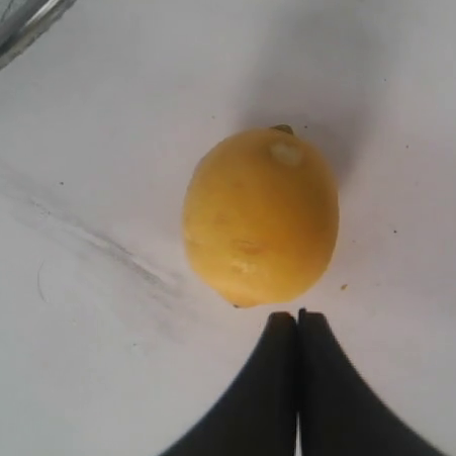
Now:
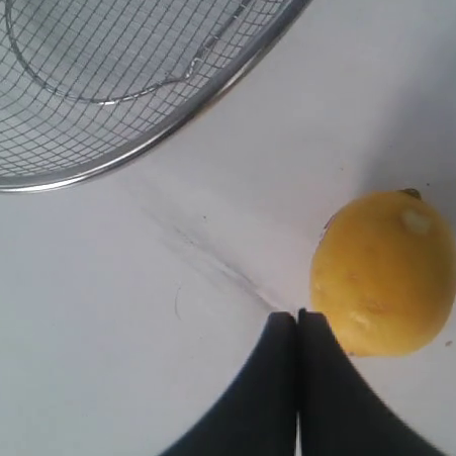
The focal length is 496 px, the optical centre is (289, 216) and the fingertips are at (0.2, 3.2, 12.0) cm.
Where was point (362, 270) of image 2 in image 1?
[231, 208]
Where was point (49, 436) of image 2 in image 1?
out of view
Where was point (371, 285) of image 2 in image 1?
[242, 223]
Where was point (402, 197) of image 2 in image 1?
[272, 132]
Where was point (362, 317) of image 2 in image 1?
[238, 261]
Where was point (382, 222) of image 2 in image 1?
[249, 156]
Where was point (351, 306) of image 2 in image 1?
[224, 251]
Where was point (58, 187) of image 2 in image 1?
out of view
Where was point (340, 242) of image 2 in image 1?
[206, 182]
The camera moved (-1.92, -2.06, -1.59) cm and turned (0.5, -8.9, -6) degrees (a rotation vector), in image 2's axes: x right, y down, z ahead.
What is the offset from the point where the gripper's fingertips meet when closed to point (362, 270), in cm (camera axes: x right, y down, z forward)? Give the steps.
Same point in image 1: (231, 208)
Lens distortion: small
Without the rotation = (231, 208) rotated by (-0.5, 8.9, 6) degrees = (309, 210)
Shift in y = 210 - 270 = -60 px
Pixels from centre = 210 - 216 = -6 px
Depth = (focal length * move down - pixels from centre * move ahead) / shift = (496 * (-2.06) - (-6) * (-1.59)) / (-60) = (-1021.76 - 9.54) / (-60) = -1031.3 / (-60) = 17.2 cm
Right of the camera = (x - centre x) * depth / focal length = (362 - 289) * 17.2 / 496 = 2.5 cm
Down from the camera = (y - centre y) * depth / focal length = (270 - 216) * 17.2 / 496 = 1.9 cm
From the fingertips = (right, down, depth) - fingertips = (2.5, 1.9, 17.2) - (0.2, 3.2, 12.0) = (2.3, -1.3, 5.2) cm
Between the fingers? no
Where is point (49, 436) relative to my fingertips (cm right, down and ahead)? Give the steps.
Same point in image 1: out of view, so can't triangulate
Depth ≈ 24.0 cm
Right of the camera ≈ -11.5 cm
Down from the camera ≈ 10.5 cm
From the fingertips = (right, down, depth) - fingertips = (-11.5, 10.5, 24.0) - (0.2, 3.2, 12.0) = (-11.7, 7.3, 12.0) cm
Between the fingers? no
